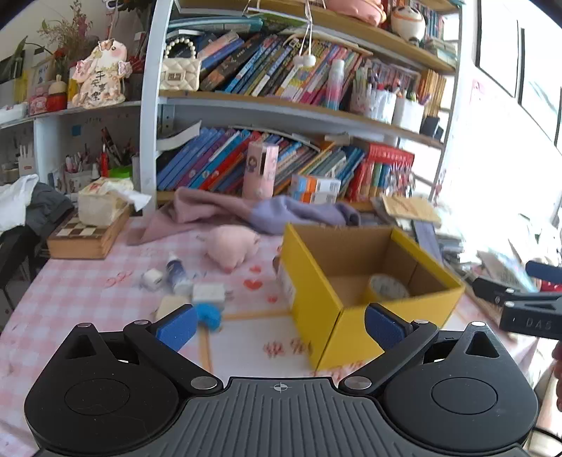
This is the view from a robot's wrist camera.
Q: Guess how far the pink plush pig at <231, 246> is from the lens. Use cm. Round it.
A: 48 centimetres
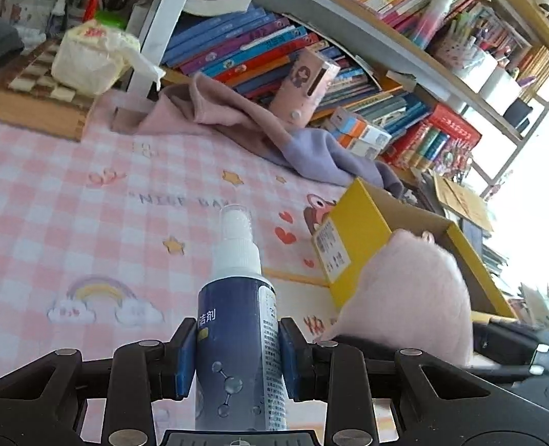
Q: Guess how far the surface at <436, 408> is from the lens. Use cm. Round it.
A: 7 centimetres
